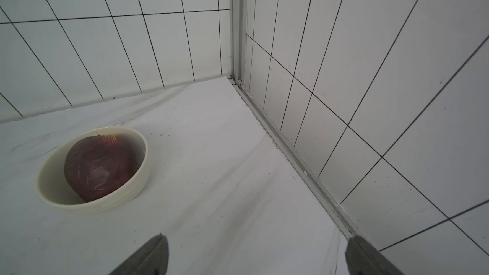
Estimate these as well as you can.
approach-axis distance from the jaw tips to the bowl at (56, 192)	10 centimetres.
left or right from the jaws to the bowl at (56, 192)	Left.
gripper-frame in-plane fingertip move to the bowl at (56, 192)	Left by 24 centimetres, down by 6 centimetres.
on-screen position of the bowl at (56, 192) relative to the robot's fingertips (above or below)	Above.
